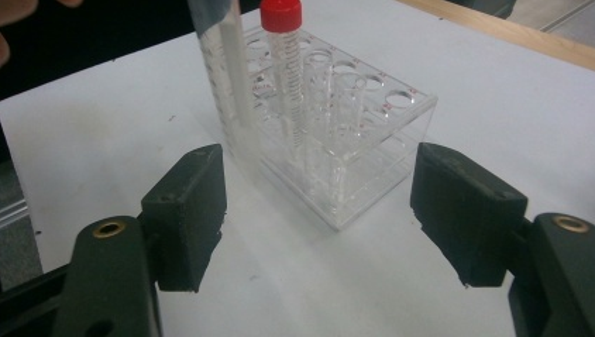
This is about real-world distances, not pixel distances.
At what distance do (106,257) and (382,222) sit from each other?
0.182 metres

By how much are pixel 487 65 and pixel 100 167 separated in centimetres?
39.5

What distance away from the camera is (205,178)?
0.085m

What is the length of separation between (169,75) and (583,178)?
0.393 m

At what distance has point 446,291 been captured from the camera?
181 mm

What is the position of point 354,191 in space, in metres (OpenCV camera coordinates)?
(0.035, 0.014, 0.190)

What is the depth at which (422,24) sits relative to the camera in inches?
15.57

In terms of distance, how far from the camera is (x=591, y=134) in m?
0.258

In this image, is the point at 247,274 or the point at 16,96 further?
the point at 16,96

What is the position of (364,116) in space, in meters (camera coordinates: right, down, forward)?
(0.039, -0.031, 0.179)

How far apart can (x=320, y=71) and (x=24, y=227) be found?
1.241 meters

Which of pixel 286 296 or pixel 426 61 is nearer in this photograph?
pixel 286 296

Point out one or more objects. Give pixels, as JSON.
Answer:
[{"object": "held tube", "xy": [213, 62]}]

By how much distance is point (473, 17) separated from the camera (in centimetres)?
44.4

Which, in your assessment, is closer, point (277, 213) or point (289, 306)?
point (289, 306)

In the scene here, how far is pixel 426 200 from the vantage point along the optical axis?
0.299 feet

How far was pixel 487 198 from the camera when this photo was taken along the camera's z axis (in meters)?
0.070

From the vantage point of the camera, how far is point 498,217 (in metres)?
0.070
